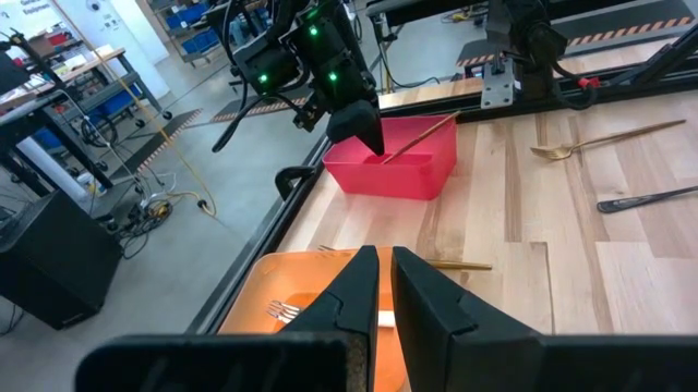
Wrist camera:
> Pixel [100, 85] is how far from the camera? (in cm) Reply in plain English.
From the viewpoint of this photo, pixel [100, 85] is 384.4 centimeters away.
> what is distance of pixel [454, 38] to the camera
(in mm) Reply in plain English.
Pixel [454, 38] lies at roughly 3370 millimeters from the camera.
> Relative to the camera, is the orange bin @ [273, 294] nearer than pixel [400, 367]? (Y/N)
N
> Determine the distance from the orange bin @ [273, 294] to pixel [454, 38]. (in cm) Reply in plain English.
Measured point to point, the orange bin @ [273, 294] and pixel [454, 38] are 354.1 centimeters apart.
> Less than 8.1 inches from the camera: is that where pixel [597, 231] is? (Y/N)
N
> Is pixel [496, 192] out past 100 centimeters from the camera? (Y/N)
N
